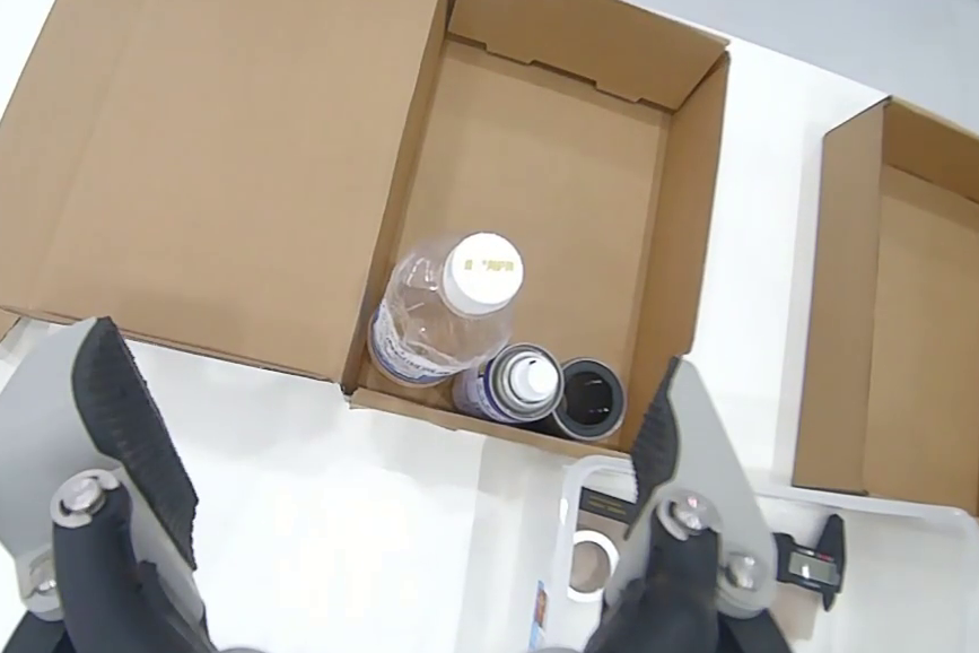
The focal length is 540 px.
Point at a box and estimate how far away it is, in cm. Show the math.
Location: (265, 89)
Edges: (15, 89), (713, 189)
Apparent span = √((713 - 15)² + (189 - 89)²) = 705 px
Actual span ≈ 49.4 cm
Depth = focal length × actual span / apparent span = 540 × 49.4 / 705 = 37.8 cm
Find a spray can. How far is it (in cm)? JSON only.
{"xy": [516, 388], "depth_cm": 29.9}
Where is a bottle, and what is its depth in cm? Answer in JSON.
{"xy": [436, 318], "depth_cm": 25.2}
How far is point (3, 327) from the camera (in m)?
0.322
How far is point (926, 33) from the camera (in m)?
1.630
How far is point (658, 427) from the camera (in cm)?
10.5
